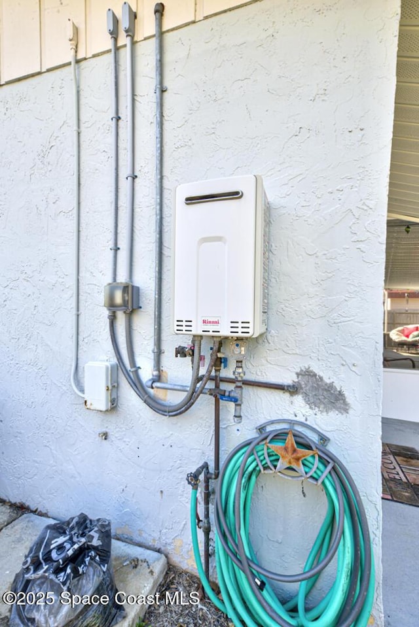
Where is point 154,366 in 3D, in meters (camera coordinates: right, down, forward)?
(-0.28, 0.28, 1.47)

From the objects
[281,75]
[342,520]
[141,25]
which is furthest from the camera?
[141,25]

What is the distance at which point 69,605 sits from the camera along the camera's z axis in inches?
41.9

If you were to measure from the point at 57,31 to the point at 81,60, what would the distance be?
0.29m

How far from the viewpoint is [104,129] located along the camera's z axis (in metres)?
1.62

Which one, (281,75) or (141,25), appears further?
(141,25)

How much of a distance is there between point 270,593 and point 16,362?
1.90 metres

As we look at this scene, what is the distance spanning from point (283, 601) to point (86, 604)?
858mm

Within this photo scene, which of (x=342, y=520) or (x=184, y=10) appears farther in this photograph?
(x=184, y=10)

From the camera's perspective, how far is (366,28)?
44.6 inches

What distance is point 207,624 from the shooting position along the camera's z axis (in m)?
1.25

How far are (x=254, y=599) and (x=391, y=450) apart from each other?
2498mm

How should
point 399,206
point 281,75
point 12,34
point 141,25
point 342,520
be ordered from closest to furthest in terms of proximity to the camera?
point 342,520 < point 281,75 < point 141,25 < point 12,34 < point 399,206

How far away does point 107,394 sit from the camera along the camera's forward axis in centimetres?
153

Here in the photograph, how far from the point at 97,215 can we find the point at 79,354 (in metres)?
0.83

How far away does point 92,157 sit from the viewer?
1656mm

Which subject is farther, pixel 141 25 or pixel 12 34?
pixel 12 34

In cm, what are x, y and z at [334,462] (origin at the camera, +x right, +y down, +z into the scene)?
(49, 58, 111)

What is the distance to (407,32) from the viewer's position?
4.99ft

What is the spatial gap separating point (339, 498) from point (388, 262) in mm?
5610

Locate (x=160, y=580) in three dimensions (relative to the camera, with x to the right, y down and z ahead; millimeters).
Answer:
(-245, 1326, 1398)

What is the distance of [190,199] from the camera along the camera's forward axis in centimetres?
113

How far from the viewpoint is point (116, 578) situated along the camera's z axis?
4.45ft
